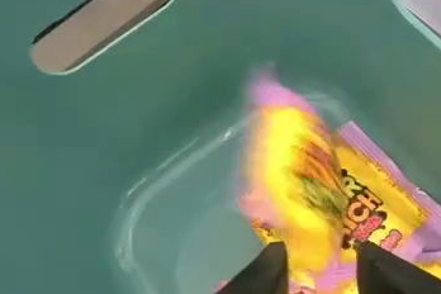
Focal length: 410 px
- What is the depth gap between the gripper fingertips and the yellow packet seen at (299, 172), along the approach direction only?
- 2.4in
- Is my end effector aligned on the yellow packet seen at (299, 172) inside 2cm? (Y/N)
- Y
